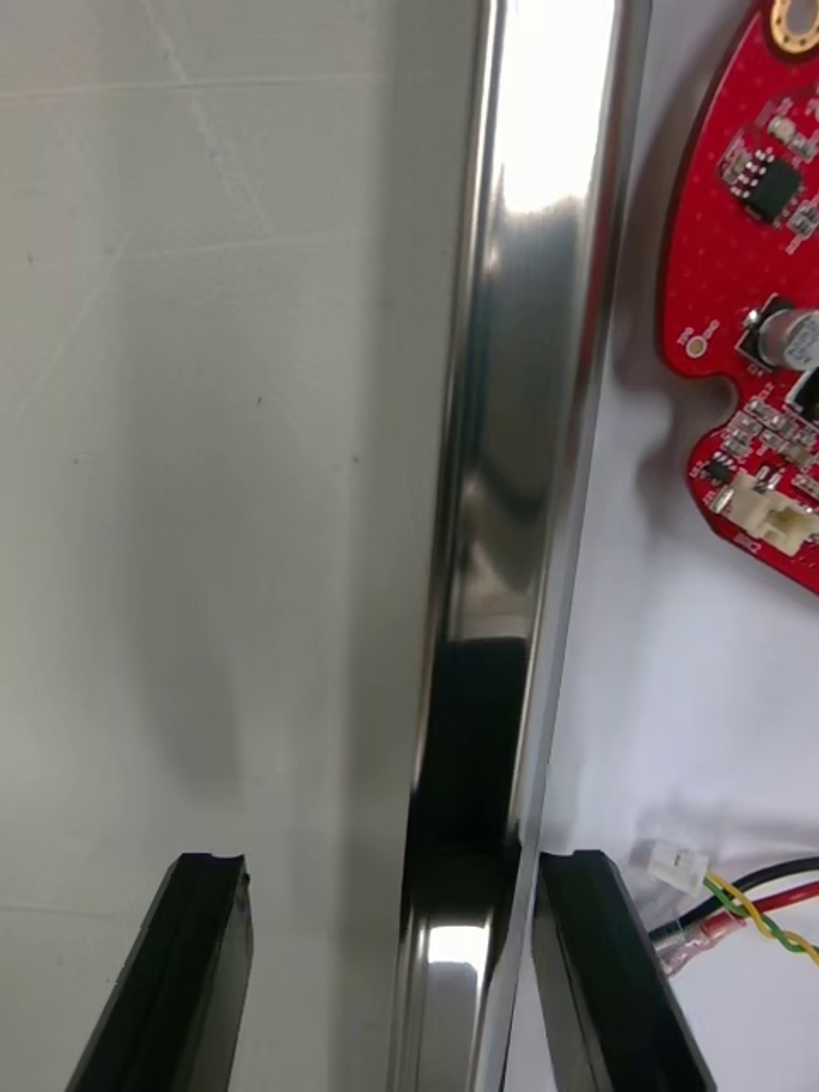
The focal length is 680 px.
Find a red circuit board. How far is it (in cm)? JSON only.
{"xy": [724, 260], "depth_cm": 7.2}
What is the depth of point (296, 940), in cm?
12.4
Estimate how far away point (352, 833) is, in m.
0.115
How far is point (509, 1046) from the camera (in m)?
0.125
